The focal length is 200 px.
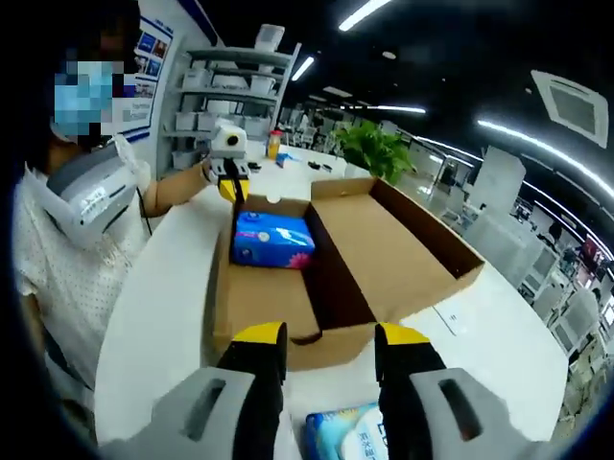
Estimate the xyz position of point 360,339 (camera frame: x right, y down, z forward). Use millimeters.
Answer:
(36, 102, 174)

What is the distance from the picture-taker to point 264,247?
1.031ft

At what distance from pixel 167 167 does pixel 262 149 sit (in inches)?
79.52

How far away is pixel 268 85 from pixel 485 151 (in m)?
5.077

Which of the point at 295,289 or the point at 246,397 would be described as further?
the point at 295,289

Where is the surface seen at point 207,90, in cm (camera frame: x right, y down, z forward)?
(-134.6, -167.5, 161.5)

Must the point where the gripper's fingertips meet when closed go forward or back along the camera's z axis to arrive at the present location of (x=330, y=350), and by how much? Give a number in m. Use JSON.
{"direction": "forward", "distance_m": 0.045}

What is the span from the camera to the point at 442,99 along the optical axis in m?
2.723

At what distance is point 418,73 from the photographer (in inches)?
89.63

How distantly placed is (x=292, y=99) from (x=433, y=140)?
3929mm

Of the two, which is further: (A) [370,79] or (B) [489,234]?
(A) [370,79]

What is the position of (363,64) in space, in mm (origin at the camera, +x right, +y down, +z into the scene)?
(750, -3199, 2755)

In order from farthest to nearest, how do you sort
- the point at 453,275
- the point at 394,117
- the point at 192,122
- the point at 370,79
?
the point at 394,117 > the point at 370,79 > the point at 192,122 > the point at 453,275

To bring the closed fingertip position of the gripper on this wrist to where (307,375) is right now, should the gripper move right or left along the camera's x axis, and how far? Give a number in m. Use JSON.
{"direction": "left", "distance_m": 0.030}

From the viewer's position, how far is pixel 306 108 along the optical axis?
491.7cm

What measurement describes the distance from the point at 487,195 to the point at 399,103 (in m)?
3.171

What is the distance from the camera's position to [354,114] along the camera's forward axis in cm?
488.5

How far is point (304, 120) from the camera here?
486.2cm

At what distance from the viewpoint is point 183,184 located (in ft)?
1.318

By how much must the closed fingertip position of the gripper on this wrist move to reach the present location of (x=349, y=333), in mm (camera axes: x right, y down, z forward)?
(11, 31, 30)

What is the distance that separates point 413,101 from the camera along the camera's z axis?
11.433ft

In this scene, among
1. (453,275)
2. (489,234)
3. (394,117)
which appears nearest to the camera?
(453,275)

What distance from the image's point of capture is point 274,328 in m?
0.097

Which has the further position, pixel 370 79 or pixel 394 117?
pixel 394 117

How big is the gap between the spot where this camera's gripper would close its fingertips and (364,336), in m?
0.067

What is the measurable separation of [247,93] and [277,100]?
16.08 inches

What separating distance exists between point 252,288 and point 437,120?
17.518 ft
